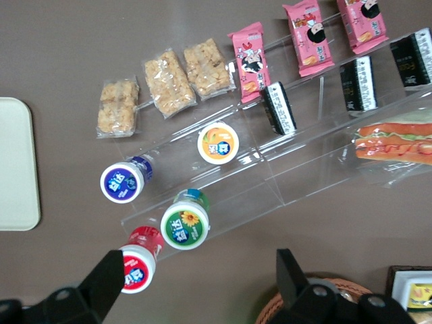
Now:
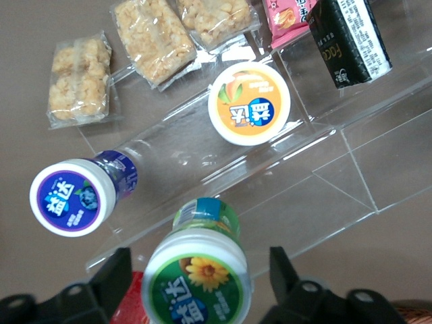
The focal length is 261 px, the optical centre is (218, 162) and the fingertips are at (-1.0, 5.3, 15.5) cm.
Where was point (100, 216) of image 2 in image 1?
[136, 193]
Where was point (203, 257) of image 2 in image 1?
[189, 211]
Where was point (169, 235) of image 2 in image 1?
[173, 203]
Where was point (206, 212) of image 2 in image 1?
[192, 195]
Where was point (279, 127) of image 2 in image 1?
[232, 156]
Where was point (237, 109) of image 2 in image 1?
[211, 146]
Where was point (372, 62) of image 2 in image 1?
[285, 126]
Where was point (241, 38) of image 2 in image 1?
[223, 92]
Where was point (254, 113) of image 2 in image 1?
[220, 148]
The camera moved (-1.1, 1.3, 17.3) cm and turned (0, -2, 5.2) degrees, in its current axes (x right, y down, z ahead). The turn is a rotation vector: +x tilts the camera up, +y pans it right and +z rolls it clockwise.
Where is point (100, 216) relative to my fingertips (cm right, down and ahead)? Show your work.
Same point in image 1: (136, 193)
Lens distortion: small
Corrected for the turn = (136, 193) rotated by (0, 2, -5.2) degrees = (149, 200)
Disparity in x = 149 - 100 = 49 px
Pixels from centre = 149 - 218 = -69 px
Depth = (focal length · move right - pixels from centre · move ahead) / disparity = (261 · (-1.1) - (-69) · 17.3) / 49 = (-287.1 - (-1193.7)) / 49 = 906.6 / 49 = 18.5 cm
Right of the camera = (x - centre x) · depth / focal length = (100 - 218) · 18.5 / 261 = -8.4 cm
Down from the camera = (y - centre y) · depth / focal length = (216 - 162) · 18.5 / 261 = 3.8 cm
From the fingertips = (right, down, depth) - fingertips = (-8.4, 3.8, 18.5) - (-1.0, 5.3, 15.5) = (-7.4, -1.5, 3.0) cm
Between the fingers? no
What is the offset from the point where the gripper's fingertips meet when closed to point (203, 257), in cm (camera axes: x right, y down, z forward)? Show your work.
Same point in image 1: (189, 211)
Lens distortion: small
Corrected for the turn = (189, 211) rotated by (0, 2, -5.2) degrees = (203, 213)
Disparity in y = 213 - 257 = -44 px
Pixels from centre = 213 - 162 = 51 px
Depth = (focal length · move down - pixels from centre · move ahead) / disparity = (261 · 1.3 - 51 · 17.3) / (-44) = (339.3 - 882.3) / (-44) = -543 / (-44) = 12.3 cm
Right of the camera = (x - centre x) · depth / focal length = (203 - 218) · 12.3 / 261 = -0.7 cm
Down from the camera = (y - centre y) · depth / focal length = (257 - 162) · 12.3 / 261 = 4.5 cm
From the fingertips = (right, down, depth) - fingertips = (-0.7, 4.5, 12.3) - (-1.0, 5.3, 15.5) = (0.3, -0.8, -3.2) cm
Between the fingers? maybe
